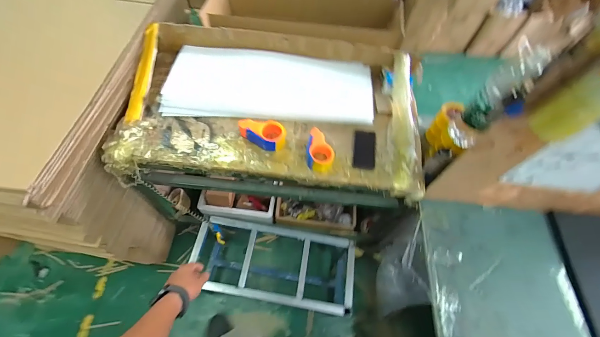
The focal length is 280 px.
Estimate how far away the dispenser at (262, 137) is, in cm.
98.3
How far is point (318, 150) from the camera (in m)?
0.93
